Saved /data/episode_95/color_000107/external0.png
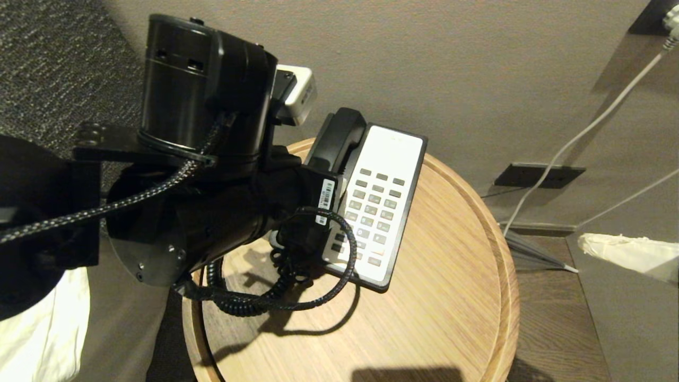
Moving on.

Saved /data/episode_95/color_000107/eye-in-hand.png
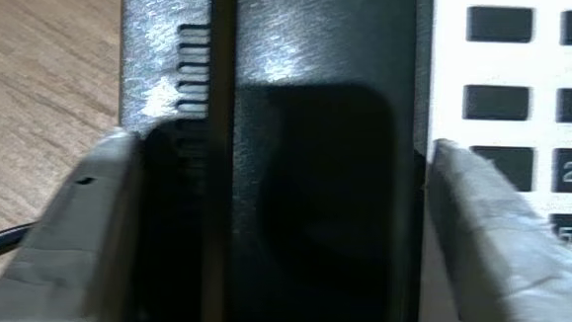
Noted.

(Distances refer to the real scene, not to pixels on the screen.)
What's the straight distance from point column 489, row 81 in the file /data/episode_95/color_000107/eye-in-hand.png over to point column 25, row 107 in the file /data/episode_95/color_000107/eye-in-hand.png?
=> The real-world distance between point column 489, row 81 in the file /data/episode_95/color_000107/eye-in-hand.png and point column 25, row 107 in the file /data/episode_95/color_000107/eye-in-hand.png is approximately 12.7 cm.
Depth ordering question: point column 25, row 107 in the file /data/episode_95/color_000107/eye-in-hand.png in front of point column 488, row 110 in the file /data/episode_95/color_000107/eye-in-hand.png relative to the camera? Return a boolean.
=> false
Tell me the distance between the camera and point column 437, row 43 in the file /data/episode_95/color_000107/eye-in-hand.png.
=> Point column 437, row 43 in the file /data/episode_95/color_000107/eye-in-hand.png is at a depth of 14.8 cm.
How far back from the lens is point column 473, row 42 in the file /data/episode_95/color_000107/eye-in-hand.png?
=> The camera is separated from point column 473, row 42 in the file /data/episode_95/color_000107/eye-in-hand.png by 15.0 cm.
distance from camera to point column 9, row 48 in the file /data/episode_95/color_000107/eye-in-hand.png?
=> Point column 9, row 48 in the file /data/episode_95/color_000107/eye-in-hand.png appears at a camera distance of 18.4 cm.
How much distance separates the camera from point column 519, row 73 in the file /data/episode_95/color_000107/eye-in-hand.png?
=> The depth at point column 519, row 73 in the file /data/episode_95/color_000107/eye-in-hand.png is 15.2 cm.
